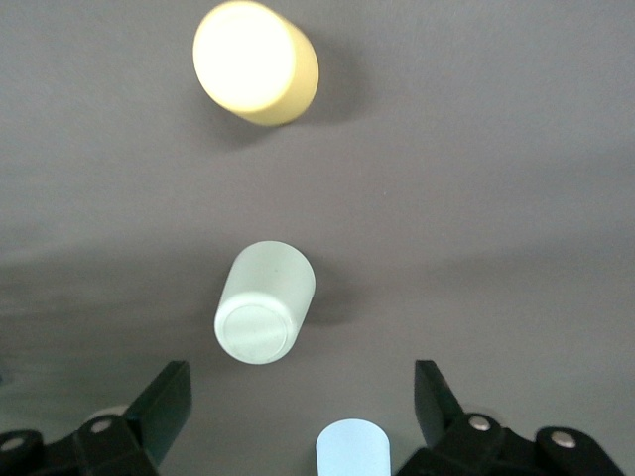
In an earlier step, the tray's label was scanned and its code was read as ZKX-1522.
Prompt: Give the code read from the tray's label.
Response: The code read from the tray's label was ZKX-1522.

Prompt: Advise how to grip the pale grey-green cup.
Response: Gently, around its sides

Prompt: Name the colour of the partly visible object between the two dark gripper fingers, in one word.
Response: Blue

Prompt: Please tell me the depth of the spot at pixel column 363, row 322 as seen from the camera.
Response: 351 mm

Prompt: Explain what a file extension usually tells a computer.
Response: It usually indicates the file's type, so the computer knows which program should open it.

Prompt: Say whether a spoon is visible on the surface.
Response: No, there's no spoon

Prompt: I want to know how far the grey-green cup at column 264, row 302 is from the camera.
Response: 249 mm

